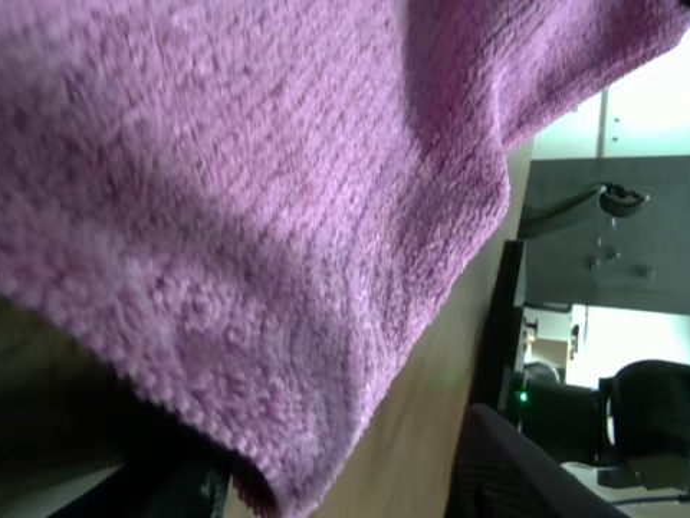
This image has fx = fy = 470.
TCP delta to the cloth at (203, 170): 2.5 cm to the left, 4.8 cm up, 1.7 cm forward
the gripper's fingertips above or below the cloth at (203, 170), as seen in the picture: below
